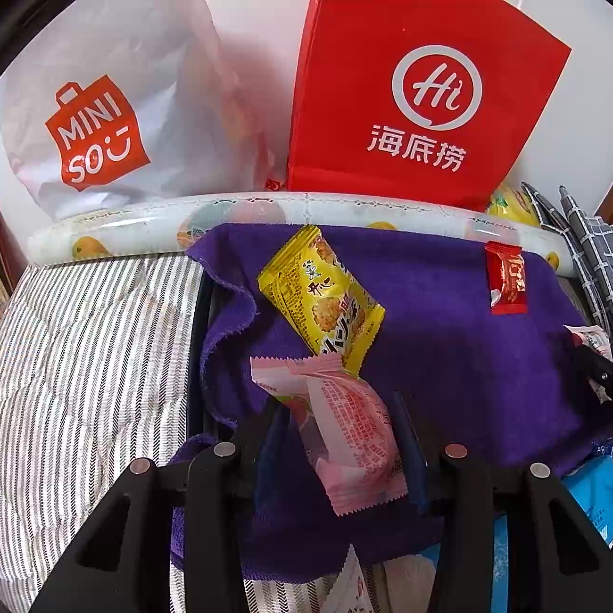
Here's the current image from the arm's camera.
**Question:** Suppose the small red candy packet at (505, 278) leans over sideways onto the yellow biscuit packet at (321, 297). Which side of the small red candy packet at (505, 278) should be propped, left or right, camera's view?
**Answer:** left

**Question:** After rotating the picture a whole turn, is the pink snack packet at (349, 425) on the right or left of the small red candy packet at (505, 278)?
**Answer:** left

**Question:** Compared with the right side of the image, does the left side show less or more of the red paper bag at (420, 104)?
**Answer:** less

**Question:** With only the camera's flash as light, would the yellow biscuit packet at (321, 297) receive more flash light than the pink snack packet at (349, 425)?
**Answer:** no

